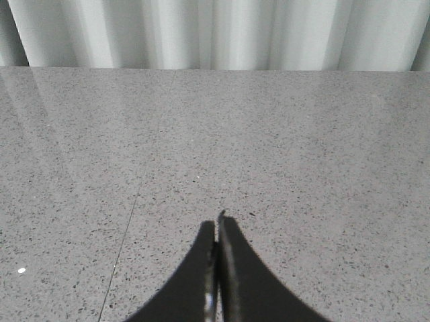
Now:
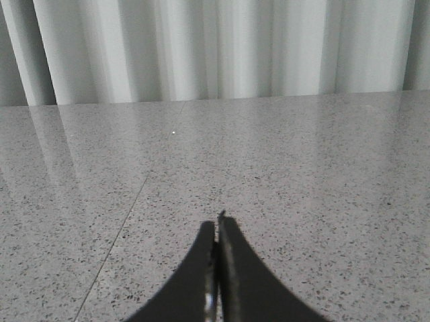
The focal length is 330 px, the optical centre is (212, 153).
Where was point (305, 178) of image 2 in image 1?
[302, 217]
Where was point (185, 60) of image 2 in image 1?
[174, 23]
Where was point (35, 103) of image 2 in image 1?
[4, 63]
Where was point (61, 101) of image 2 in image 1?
[34, 62]
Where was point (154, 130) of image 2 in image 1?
[140, 121]
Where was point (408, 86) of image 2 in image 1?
[417, 65]
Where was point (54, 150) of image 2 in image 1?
[30, 150]
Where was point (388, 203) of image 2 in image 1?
[386, 263]
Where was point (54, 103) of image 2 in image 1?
[26, 65]
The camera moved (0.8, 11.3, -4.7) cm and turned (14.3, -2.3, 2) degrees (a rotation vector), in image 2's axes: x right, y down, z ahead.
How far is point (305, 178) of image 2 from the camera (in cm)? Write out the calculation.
In image 1: (302, 217)
Lens distortion: small
With the camera's turn undone = (302, 217) rotated by (-14.3, 2.3, -2) degrees = (329, 306)
Disparity in y = 306 − 178 = 128 px
Pixels from centre = 306 − 153 = 153 px
Depth = (focal length × move down − pixels from centre × move ahead) / disparity = (330 × 11.3 − 153 × (-4.7)) / 128 = (3729 − (-719.1)) / 128 = 4448.1 / 128 = 34.8 cm
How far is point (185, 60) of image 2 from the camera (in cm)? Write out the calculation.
In image 1: (174, 23)
Lens distortion: small
With the camera's turn undone = (174, 23) rotated by (-14.3, 2.3, -2) degrees = (187, 113)
Disparity in y = 113 − 60 = 53 px
Pixels from centre = 113 − 153 = -40 px
Depth = (focal length × move down − pixels from centre × move ahead) / disparity = (330 × 11.3 − (-40) × (-4.7)) / 53 = (3729 − 188) / 53 = 3541 / 53 = 66.8 cm
